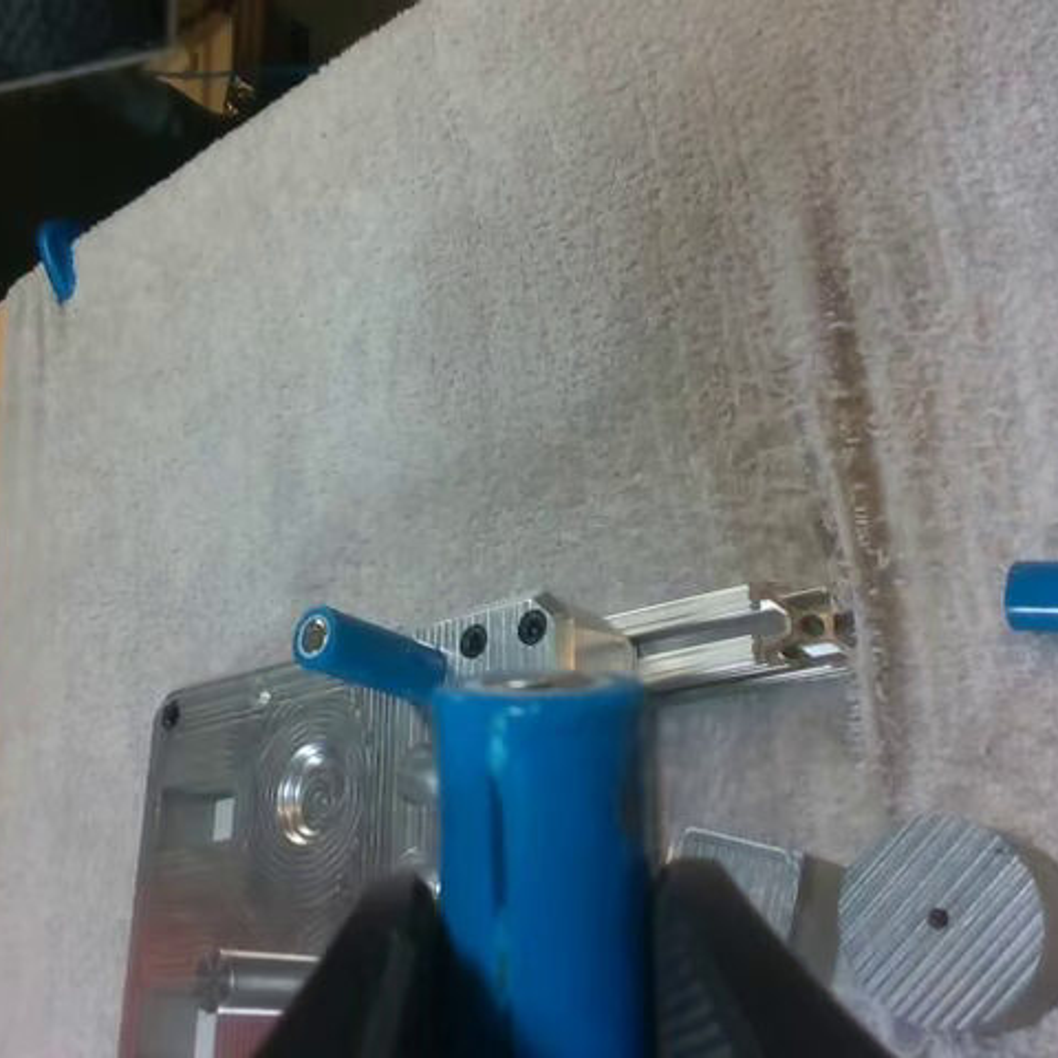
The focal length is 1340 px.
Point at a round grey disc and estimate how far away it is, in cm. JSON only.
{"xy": [944, 935], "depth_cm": 31.4}
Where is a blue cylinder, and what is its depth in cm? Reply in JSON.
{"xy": [1052, 596], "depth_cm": 33.4}
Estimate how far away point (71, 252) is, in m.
0.752
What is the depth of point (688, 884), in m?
0.089
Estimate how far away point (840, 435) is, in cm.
40.1
